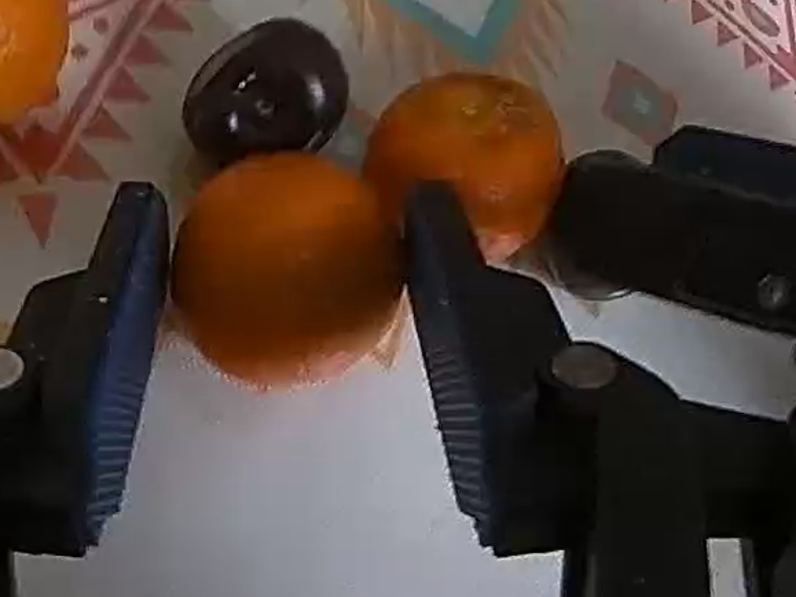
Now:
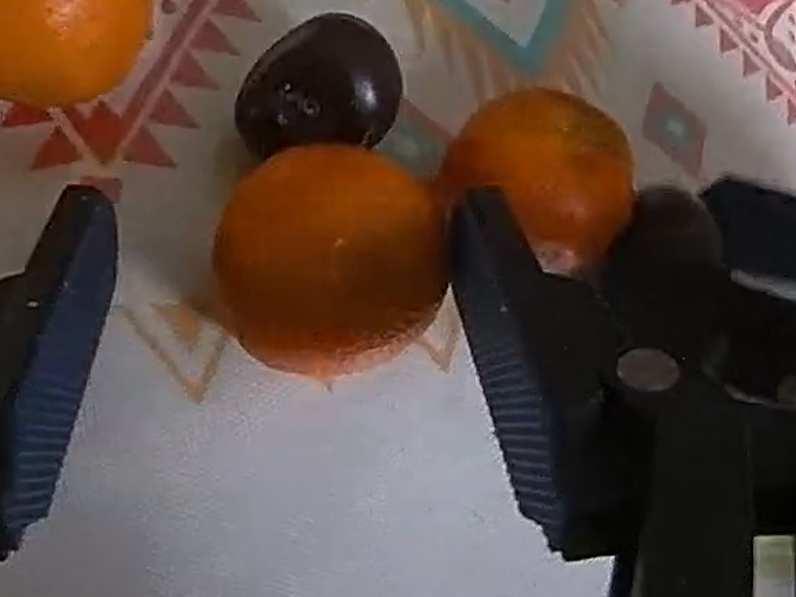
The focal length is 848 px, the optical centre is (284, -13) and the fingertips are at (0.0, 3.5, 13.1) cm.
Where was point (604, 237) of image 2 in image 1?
[533, 220]
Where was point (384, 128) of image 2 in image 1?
[330, 129]
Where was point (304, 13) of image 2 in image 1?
[246, 20]
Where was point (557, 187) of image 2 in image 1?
[470, 173]
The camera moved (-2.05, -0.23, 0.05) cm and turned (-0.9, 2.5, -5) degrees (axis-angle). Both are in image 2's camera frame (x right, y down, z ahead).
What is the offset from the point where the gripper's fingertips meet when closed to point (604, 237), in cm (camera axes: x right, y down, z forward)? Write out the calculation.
In image 1: (533, 220)
Lens distortion: too large to triangulate
Depth by eye ≈ 12.6 cm
Right of the camera ≈ 5.2 cm
Down from the camera ≈ 4.0 cm
From the fingertips = (right, down, depth) - fingertips = (5.2, 4.0, 12.6) - (0.0, 3.5, 13.1) = (5.2, 0.5, -0.5) cm
Between the fingers? no
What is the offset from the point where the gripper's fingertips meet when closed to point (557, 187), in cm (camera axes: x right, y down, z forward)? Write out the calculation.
In image 1: (470, 173)
Lens distortion: noticeable, but triangulation still works here
Corrected for the turn = (470, 173) rotated by (0.9, -2.5, 5) degrees = (415, 171)
Parallax in x = 415 - 557 = -142 px
Pixels from centre = 415 - 284 = 131 px
Depth = (focal length · move right - pixels from centre · move ahead) / parallax = (848 · (-2.05) - 131 · 0.05) / (-142) = (-1738.4 - 6.55) / (-142) = -1744.95 / (-142) = 12.3 cm
Right of the camera ≈ 4.2 cm
Down from the camera ≈ 3.1 cm
From the fingertips = (right, down, depth) - fingertips = (4.2, 3.1, 12.3) - (0.0, 3.5, 13.1) = (4.2, -0.4, -0.8) cm
Between the fingers? maybe
